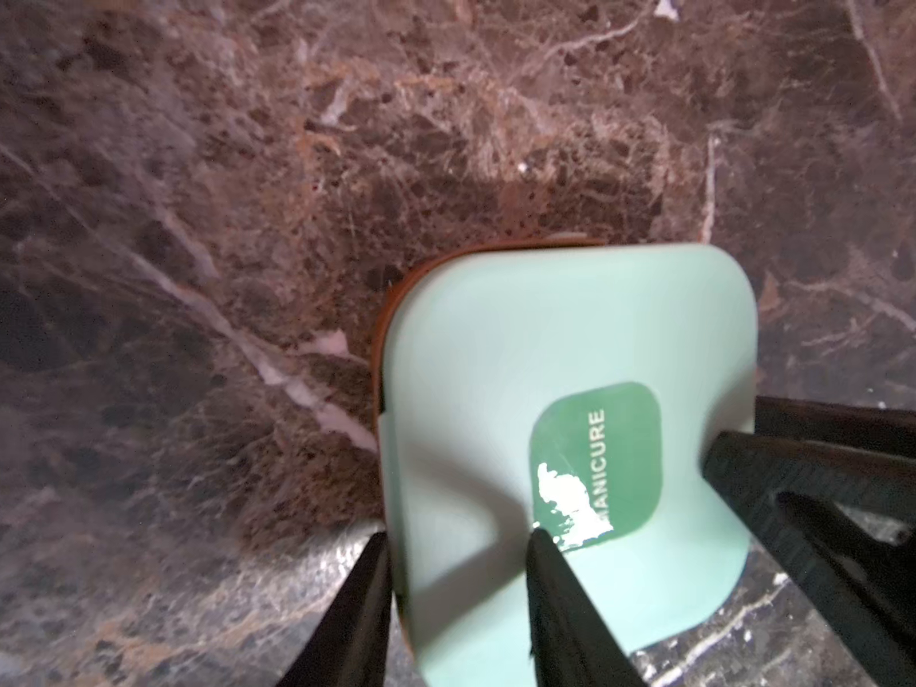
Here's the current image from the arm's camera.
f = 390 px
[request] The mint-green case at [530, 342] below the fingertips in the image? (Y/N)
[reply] N
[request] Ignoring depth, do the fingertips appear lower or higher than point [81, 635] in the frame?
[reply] higher
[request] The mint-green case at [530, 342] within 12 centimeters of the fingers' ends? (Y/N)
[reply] Y
